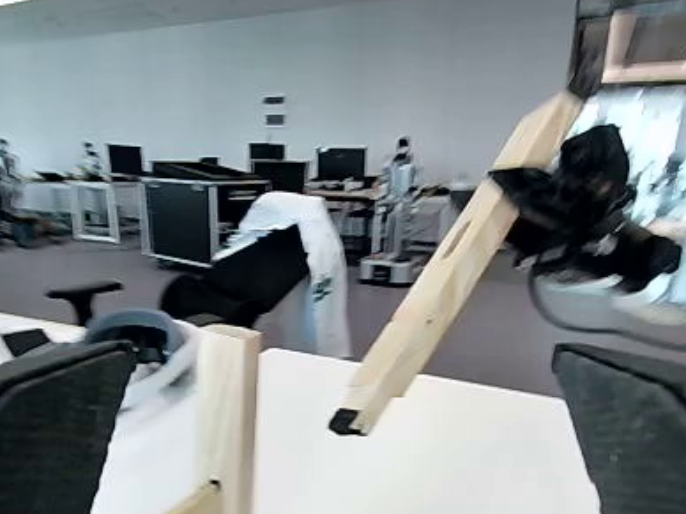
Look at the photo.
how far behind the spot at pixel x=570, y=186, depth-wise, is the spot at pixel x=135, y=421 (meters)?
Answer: About 0.329 meters further away.
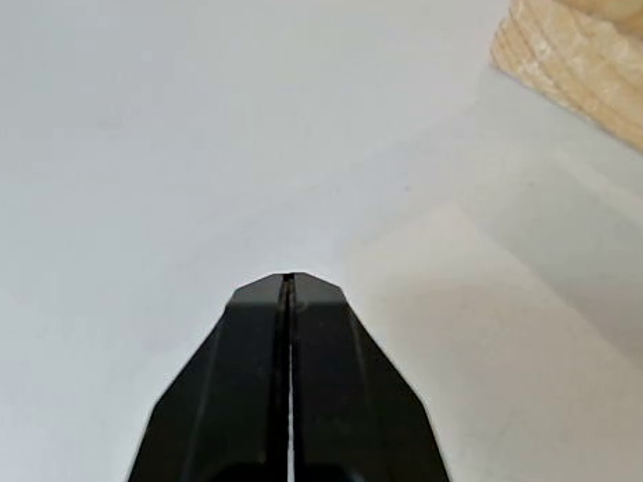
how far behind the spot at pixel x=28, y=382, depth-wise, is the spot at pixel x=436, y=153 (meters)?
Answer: About 0.031 meters further away.
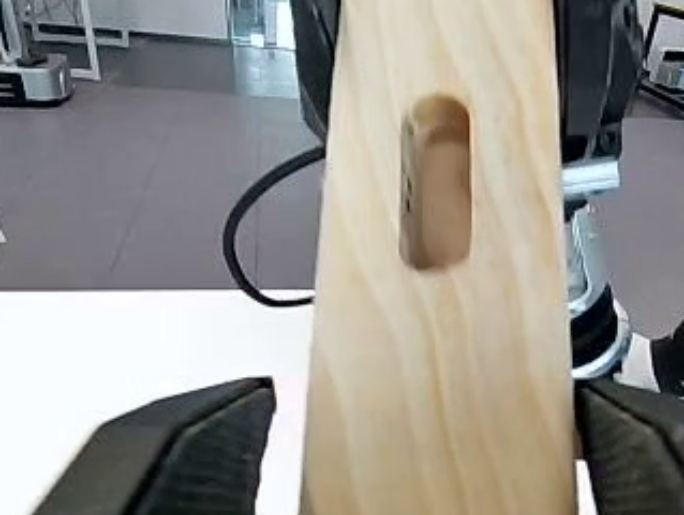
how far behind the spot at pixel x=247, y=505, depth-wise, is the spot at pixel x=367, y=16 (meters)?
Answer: About 0.026 meters further away.
